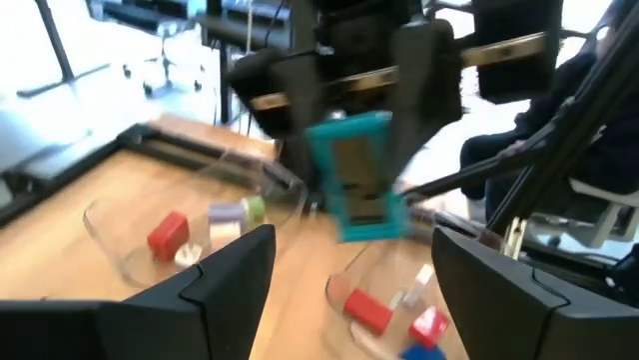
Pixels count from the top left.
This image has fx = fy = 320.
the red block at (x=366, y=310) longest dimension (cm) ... 6.3
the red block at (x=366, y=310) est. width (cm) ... 3.4
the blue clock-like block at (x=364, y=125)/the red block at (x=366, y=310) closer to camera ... blue clock-like block
